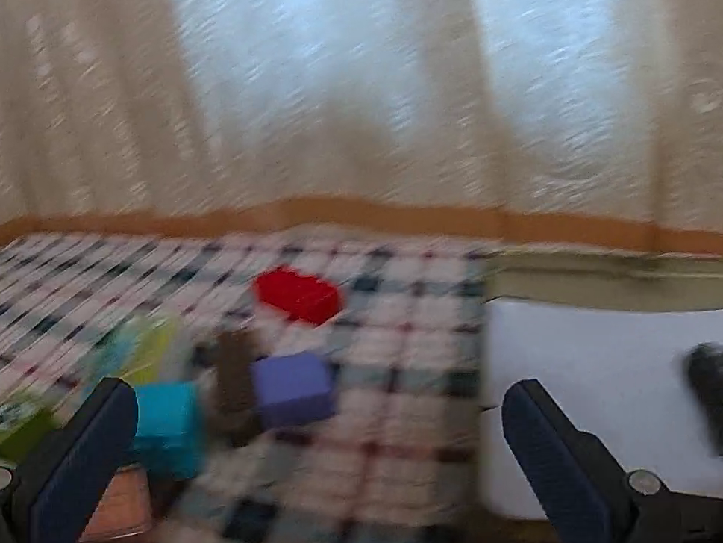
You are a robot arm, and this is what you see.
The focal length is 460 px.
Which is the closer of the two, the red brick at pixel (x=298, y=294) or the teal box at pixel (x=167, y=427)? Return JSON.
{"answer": "teal box"}
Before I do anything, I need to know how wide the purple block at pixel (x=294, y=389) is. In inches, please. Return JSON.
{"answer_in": 1.6}
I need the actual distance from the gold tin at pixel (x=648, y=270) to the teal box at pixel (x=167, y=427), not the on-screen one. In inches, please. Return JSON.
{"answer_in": 12.0}
